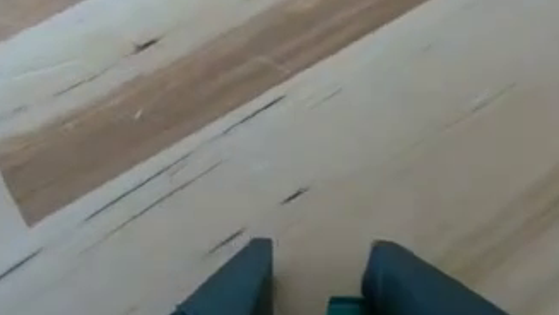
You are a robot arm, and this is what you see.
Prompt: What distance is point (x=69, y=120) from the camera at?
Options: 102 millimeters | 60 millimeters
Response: 102 millimeters

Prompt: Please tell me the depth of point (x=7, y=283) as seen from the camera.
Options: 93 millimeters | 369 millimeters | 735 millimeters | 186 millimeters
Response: 93 millimeters

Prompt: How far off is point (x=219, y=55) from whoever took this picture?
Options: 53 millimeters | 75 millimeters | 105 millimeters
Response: 105 millimeters

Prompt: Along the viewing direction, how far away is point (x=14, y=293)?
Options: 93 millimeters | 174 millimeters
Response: 93 millimeters

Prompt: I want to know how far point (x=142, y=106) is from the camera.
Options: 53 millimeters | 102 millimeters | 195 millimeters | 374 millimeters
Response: 102 millimeters

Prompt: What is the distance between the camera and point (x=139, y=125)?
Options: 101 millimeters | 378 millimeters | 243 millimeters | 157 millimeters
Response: 101 millimeters

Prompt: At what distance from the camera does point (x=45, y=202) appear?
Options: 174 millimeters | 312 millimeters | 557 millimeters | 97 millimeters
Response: 97 millimeters

